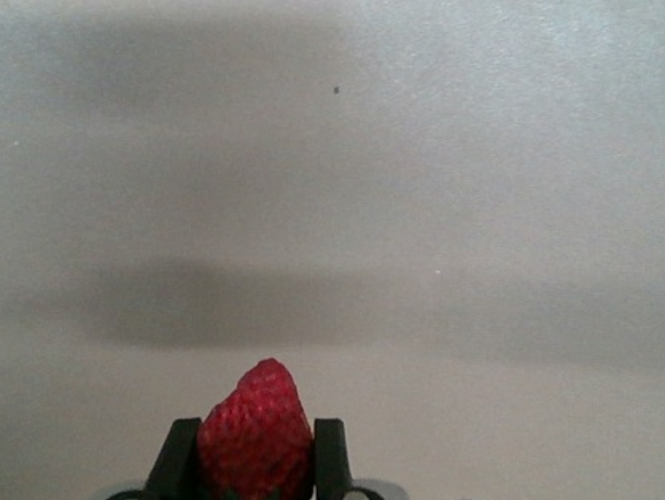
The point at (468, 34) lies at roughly 20.9cm from the camera.
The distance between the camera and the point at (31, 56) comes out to 21.5cm.
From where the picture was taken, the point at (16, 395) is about 26.4cm away.
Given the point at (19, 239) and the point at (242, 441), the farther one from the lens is the point at (19, 239).
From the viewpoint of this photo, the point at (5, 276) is 24.5cm away.
